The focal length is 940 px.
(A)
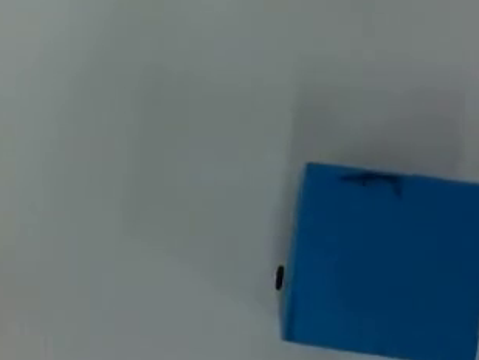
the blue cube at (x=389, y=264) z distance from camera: 10.0 inches
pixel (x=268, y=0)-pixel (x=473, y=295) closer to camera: pixel (x=473, y=295)
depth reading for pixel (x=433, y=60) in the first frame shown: 12.1 inches
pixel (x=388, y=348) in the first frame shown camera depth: 9.9 inches
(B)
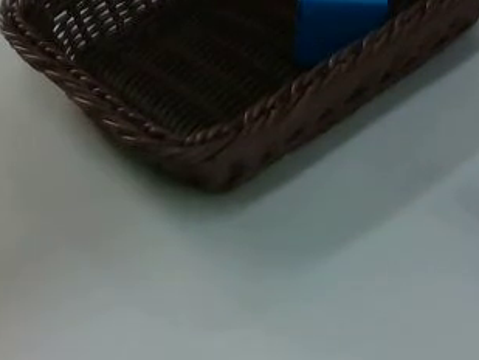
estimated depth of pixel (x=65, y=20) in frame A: 12.3 inches
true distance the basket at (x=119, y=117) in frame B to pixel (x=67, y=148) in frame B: 3.7 inches
